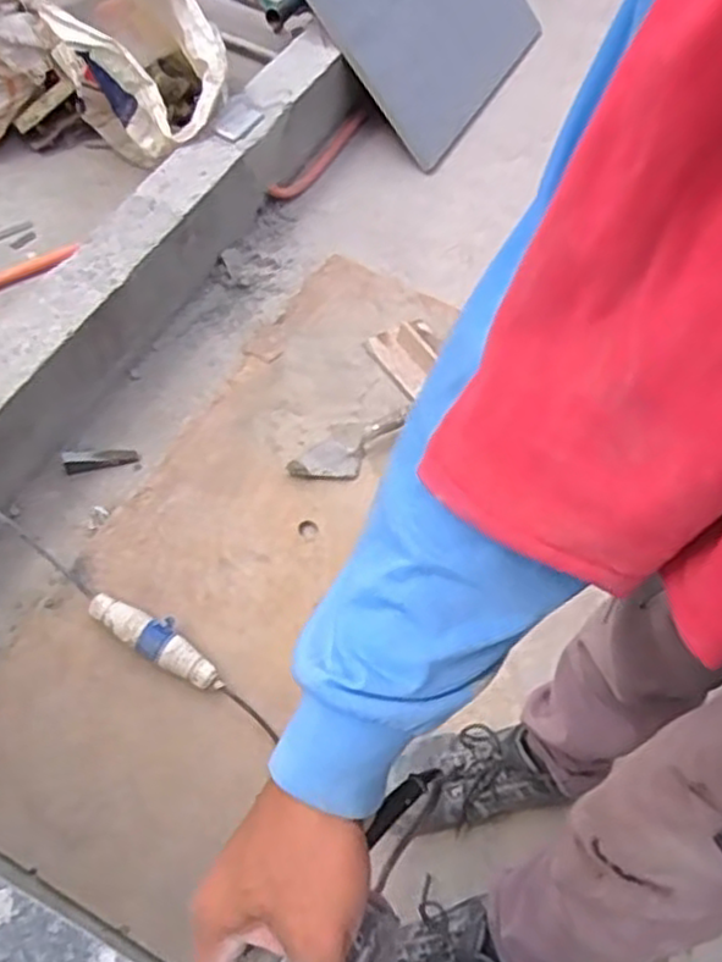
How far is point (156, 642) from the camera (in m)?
1.114
